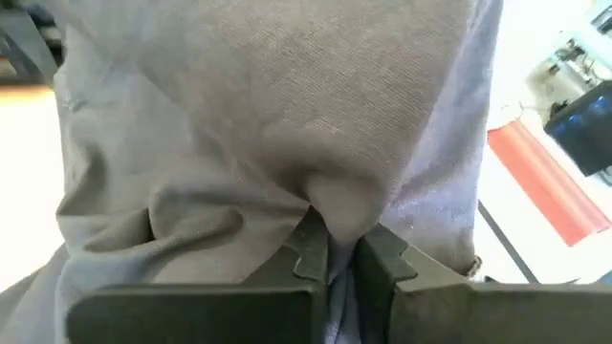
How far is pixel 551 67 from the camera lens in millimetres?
2644

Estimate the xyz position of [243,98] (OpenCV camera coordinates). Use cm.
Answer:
(-1.8, -2.2, 9.2)

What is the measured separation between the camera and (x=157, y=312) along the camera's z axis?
35 millimetres

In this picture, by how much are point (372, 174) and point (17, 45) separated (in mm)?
302

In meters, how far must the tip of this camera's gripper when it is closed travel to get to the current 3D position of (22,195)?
0.437

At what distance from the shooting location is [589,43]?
2.248 metres

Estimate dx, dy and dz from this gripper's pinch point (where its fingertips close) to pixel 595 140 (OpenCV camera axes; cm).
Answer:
(195.9, -23.2, 198.1)

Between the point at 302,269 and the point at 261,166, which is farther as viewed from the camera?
the point at 261,166

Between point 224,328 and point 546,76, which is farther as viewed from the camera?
point 546,76

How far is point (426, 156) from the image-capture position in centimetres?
10.3

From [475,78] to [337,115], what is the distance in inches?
2.14

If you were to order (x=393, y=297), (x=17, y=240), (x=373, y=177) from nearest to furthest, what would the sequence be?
(x=393, y=297) < (x=373, y=177) < (x=17, y=240)

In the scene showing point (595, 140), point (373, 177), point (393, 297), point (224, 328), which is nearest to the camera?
point (224, 328)

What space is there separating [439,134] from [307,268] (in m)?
0.067

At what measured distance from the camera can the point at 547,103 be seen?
2.559 metres

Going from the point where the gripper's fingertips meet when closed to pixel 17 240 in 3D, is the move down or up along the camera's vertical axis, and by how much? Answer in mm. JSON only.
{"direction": "down", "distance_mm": 57}

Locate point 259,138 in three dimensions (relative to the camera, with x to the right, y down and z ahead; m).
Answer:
(-0.013, -0.010, 0.092)

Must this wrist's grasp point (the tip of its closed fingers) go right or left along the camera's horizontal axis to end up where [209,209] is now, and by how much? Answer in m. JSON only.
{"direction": "left", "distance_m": 0.043}

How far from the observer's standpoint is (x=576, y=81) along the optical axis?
2.475m

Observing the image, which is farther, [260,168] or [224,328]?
[260,168]

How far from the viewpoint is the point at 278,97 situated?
0.087 metres

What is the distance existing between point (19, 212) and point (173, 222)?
0.378m

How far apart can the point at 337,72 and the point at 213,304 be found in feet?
0.216

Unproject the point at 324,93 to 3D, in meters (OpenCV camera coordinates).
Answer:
(0.005, -0.021, 0.083)

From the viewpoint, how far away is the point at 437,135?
103 millimetres

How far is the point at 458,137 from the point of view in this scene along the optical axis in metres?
0.106
